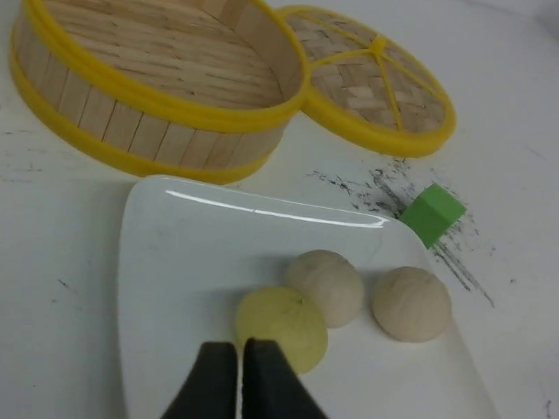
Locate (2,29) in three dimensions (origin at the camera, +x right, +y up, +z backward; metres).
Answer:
(-0.215, 0.140, -0.479)

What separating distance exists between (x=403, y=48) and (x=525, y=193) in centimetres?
24.8

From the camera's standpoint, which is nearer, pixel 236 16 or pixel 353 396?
pixel 353 396

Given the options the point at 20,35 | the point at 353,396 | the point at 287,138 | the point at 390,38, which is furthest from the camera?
the point at 390,38

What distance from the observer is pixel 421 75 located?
2.322 feet

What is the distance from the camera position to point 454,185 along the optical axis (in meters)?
0.63

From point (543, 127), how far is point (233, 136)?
54.1 cm

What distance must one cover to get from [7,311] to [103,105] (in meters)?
0.15

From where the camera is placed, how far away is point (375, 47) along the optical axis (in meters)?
0.67

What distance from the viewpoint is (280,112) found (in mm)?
453

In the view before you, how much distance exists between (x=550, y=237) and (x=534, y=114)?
0.26m

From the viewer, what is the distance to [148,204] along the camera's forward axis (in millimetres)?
402

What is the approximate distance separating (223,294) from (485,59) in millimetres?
664

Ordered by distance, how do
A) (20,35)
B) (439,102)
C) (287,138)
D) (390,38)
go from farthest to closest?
(390,38) > (439,102) > (287,138) > (20,35)

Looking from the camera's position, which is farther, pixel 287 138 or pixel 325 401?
pixel 287 138

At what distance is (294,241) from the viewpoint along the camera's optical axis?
1.500 feet

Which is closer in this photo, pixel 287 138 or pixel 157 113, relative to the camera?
pixel 157 113

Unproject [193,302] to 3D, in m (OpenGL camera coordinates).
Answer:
(-0.051, -0.056, -0.378)

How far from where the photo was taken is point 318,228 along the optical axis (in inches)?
18.63

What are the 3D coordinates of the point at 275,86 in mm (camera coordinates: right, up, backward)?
(-3, 105, -548)

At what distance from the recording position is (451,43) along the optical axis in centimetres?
90.2

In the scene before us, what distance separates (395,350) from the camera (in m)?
0.43

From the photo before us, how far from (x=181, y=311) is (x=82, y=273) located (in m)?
0.06
